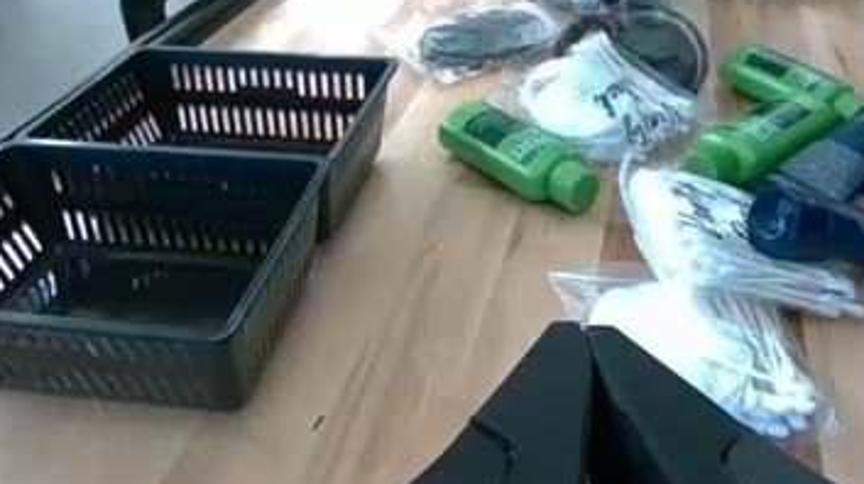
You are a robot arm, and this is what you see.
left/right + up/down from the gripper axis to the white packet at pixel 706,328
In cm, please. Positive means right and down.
(+6.6, +8.2)
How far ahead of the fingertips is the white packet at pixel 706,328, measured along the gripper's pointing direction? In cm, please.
17.8
